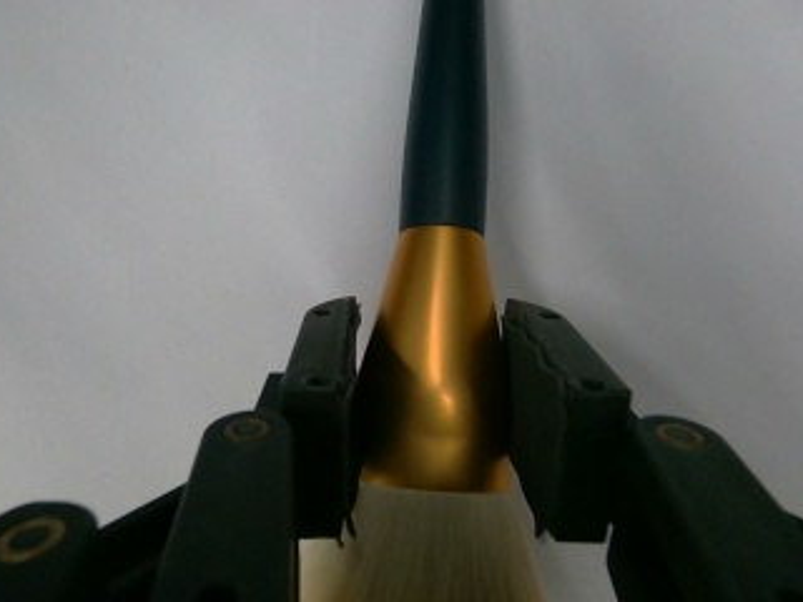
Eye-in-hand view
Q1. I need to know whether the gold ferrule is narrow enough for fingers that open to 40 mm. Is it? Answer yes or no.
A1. yes

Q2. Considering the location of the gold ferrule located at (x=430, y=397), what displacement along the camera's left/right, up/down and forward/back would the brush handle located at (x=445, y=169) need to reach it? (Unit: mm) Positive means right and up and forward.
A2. [-3, -36, -7]

